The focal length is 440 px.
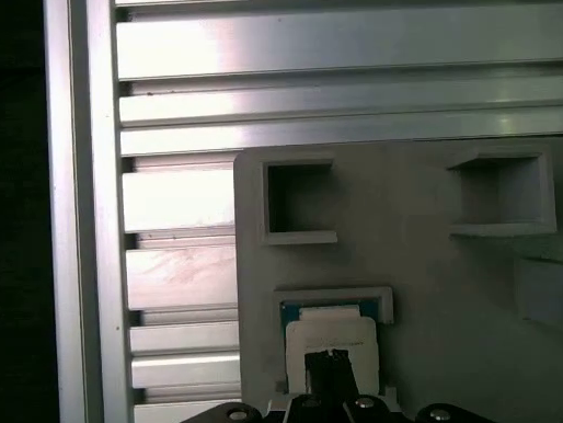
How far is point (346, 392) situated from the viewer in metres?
0.127

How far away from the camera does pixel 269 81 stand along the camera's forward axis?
0.229 m

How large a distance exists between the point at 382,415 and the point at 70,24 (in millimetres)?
237

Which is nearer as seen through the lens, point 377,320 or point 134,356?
point 377,320

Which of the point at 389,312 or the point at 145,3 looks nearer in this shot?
the point at 389,312

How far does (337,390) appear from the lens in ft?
0.424

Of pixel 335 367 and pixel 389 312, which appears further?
pixel 389 312

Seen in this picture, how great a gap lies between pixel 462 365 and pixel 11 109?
46.92 inches

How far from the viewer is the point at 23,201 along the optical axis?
3.554 feet

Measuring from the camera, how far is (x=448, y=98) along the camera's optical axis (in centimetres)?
22.5

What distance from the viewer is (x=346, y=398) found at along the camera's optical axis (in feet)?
0.403

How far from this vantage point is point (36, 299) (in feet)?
3.546

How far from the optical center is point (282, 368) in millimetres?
217

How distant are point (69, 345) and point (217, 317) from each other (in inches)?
3.03

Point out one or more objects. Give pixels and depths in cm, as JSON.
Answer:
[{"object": "slatted aluminium tabletop", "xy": [391, 33], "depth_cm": 22.6}, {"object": "cpu", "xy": [330, 332], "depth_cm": 20.3}, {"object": "grey fixture plate", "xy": [435, 284], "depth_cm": 21.7}]

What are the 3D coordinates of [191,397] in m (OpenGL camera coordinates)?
(-0.046, -0.096, -0.228)

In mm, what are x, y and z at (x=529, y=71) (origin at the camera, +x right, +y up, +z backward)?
(134, 75, -225)

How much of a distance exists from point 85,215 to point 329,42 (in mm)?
156
